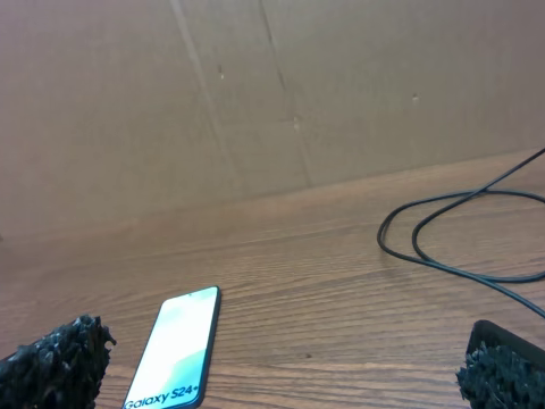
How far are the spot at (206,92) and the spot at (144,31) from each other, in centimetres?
Roughly 13.8 cm
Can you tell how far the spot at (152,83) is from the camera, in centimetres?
Roughly 65.2 cm
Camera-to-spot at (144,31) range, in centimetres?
Roughly 61.5 cm
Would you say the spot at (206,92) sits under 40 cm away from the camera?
No
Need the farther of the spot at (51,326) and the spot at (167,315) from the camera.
The spot at (51,326)
